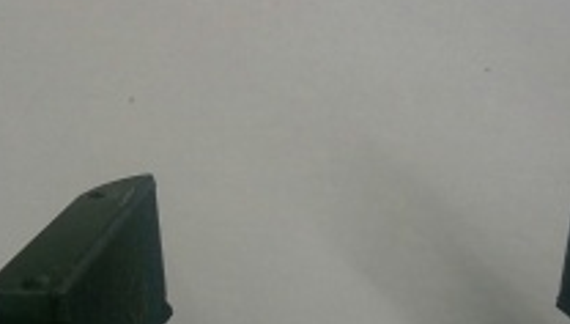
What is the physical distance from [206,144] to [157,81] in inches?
1.31

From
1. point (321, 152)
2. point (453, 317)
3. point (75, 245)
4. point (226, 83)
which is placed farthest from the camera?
point (226, 83)

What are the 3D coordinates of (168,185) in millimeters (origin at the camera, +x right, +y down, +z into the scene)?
(-34, 7, 180)

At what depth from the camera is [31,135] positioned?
0.688ft

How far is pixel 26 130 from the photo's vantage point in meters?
0.212

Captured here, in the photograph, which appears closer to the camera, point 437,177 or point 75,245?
point 75,245

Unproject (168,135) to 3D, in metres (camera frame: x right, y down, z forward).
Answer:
(-0.036, -0.008, 0.189)

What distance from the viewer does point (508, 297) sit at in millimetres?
132

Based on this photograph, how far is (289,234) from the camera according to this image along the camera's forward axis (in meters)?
0.159

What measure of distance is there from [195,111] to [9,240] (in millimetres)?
72

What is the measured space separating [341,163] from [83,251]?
96 millimetres

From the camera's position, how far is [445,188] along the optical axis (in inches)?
5.93

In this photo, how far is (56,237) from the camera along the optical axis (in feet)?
0.272

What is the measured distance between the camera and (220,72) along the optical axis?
193mm

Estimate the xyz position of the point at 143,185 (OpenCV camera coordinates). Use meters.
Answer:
(-0.023, 0.004, 0.100)

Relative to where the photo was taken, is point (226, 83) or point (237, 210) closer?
point (237, 210)

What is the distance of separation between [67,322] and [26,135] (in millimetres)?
157

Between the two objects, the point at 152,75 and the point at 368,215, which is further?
the point at 152,75

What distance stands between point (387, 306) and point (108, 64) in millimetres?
130

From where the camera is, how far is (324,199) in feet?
0.527

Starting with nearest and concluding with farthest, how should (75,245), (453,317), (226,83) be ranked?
(75,245) < (453,317) < (226,83)

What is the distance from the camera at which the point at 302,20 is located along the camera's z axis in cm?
19.2

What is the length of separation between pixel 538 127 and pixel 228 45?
0.326 ft
